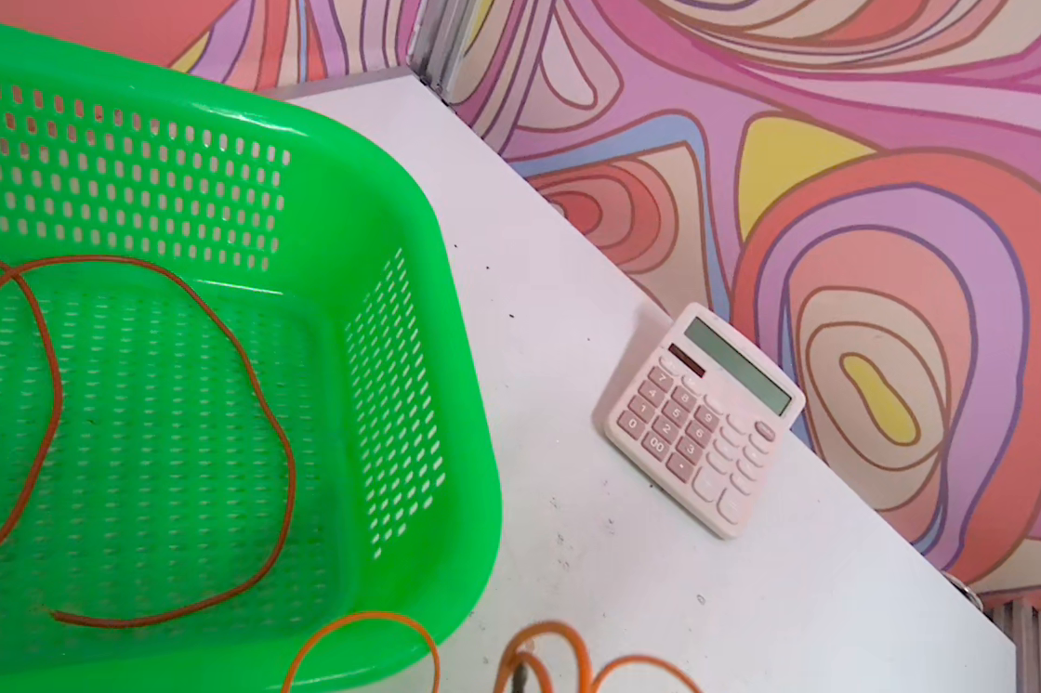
**Question:** Is a gripper opening of 90 mm wide enough to fit around the calculator? Write 1 for yes and 0 for no.
**Answer:** 0

**Question:** Say right or left: which way should the calculator move to be centred horizontally in this photo?
**Answer:** left

